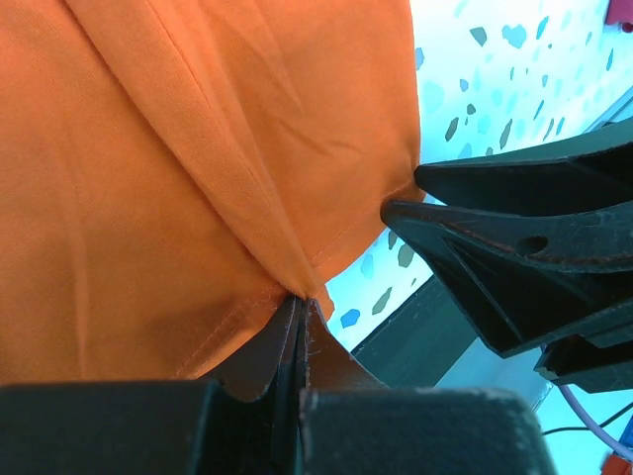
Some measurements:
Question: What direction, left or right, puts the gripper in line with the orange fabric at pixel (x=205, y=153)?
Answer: Left

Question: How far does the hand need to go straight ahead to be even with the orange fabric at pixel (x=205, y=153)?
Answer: 1.1cm

